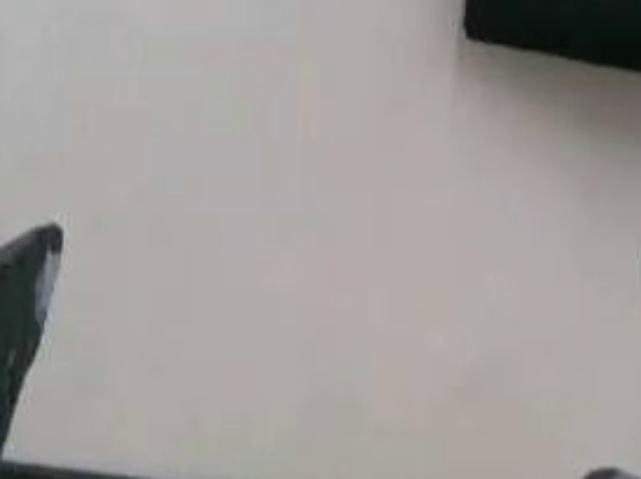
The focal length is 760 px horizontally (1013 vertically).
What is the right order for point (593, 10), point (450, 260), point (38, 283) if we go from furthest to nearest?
point (450, 260) > point (593, 10) > point (38, 283)

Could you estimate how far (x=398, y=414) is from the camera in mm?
707

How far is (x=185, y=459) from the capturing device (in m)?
0.721

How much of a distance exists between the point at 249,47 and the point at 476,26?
0.175 m

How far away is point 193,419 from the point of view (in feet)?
2.318

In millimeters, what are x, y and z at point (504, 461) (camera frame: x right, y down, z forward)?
(174, 159, 724)

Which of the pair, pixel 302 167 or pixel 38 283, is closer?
pixel 38 283

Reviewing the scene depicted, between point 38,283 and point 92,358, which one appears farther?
point 92,358

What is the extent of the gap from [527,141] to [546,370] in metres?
0.167

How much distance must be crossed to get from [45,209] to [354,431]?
0.316 metres

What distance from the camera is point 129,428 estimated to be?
0.710 meters

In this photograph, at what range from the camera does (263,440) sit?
71.5cm

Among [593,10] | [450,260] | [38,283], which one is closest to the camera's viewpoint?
[38,283]

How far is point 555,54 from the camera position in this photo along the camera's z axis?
0.573 m

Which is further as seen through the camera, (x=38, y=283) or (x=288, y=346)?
(x=288, y=346)

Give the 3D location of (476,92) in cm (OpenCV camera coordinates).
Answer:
(12.4, -8.8, 61.1)

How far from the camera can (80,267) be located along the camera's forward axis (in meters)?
0.654

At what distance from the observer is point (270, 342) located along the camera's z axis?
2.238 ft

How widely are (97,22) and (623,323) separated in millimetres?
487

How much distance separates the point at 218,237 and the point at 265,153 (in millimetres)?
71

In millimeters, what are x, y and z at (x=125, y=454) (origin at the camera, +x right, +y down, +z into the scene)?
(-187, 155, 719)

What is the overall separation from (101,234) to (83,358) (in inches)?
3.82

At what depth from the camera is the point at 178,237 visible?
2.130 ft
